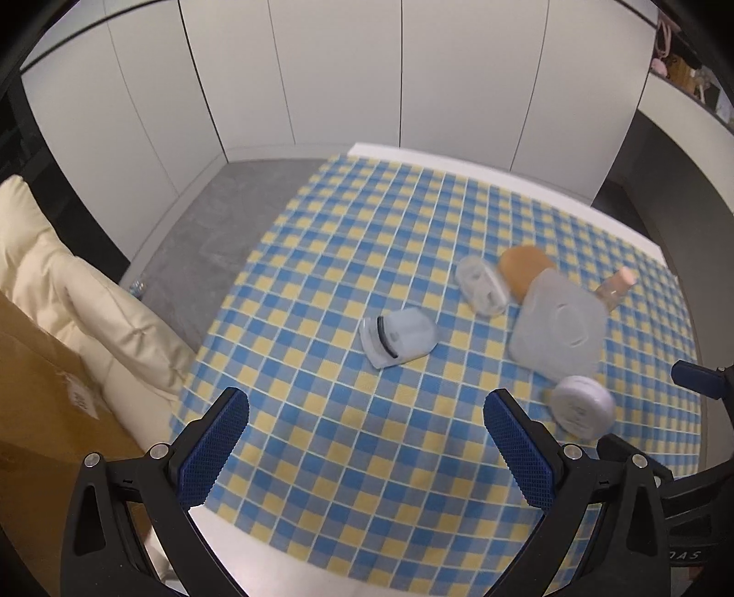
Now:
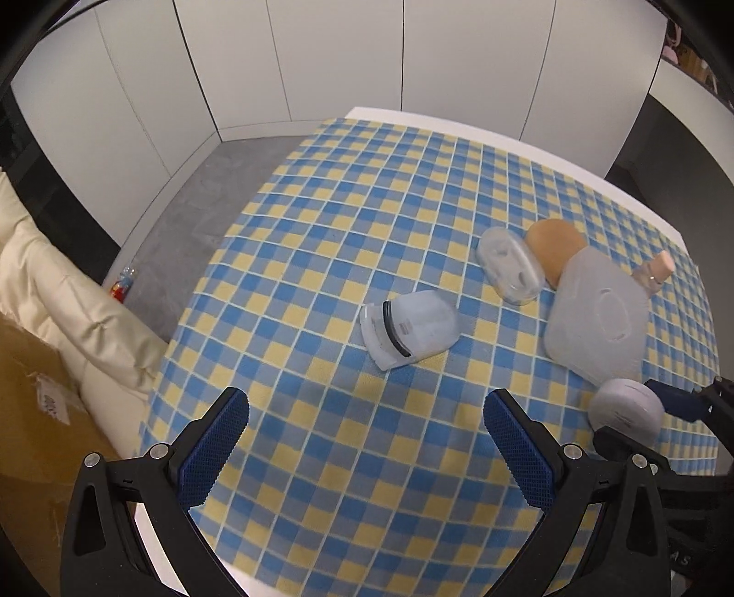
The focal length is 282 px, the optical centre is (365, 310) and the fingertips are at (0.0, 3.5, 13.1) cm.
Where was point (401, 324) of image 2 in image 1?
[391, 334]
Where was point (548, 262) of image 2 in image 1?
[516, 283]
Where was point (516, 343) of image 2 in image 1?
[485, 349]
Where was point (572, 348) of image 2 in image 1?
[534, 353]
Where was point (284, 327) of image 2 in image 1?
[299, 336]
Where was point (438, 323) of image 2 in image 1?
[420, 333]
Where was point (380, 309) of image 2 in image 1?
[375, 322]
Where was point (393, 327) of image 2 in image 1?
[385, 336]
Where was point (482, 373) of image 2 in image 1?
[456, 372]
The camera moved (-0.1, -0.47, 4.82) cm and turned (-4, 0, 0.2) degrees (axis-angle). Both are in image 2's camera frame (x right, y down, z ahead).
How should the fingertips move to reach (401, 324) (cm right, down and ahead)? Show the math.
Match in image 1: (391, 334)
Lens distortion: too large to triangulate
Estimated depth ~ 15.2 cm
Right of the camera = (x - centre x) * depth / focal length = (401 - 365) * 15.2 / 282 = 1.9 cm
Down from the camera = (y - centre y) * depth / focal length = (324 - 310) * 15.2 / 282 = 0.8 cm
From the fingertips = (right, down, depth) - fingertips = (1.9, 0.8, 15.2) - (0.0, 3.5, 13.1) = (1.9, -2.7, 2.1) cm
Between the fingers? no
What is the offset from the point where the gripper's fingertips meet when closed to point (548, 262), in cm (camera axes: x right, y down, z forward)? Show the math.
Match in image 1: (516, 283)
Lens distortion: too large to triangulate
Estimated depth ~ 17.4 cm
Right of the camera ~ 13.6 cm
Down from the camera ~ -3.5 cm
From the fingertips = (right, down, depth) - fingertips = (13.6, -3.5, 17.4) - (0.0, 3.5, 13.1) = (13.6, -7.0, 4.3) cm
Between the fingers? no
